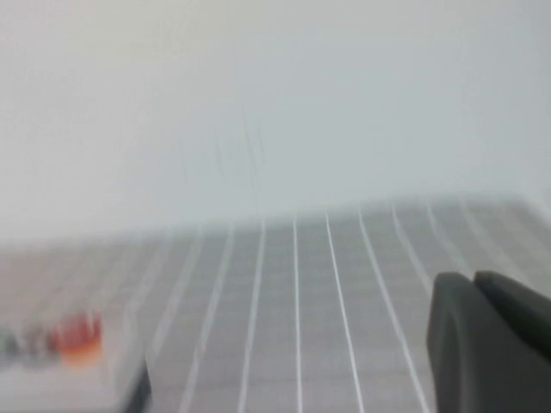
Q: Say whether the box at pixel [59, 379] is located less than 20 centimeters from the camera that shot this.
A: no
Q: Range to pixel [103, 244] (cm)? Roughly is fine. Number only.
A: 80
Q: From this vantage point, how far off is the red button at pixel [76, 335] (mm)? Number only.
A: 390
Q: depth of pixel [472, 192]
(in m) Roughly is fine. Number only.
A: 0.77
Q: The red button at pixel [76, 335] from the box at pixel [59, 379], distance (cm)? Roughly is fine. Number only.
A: 3
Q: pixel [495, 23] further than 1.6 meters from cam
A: no
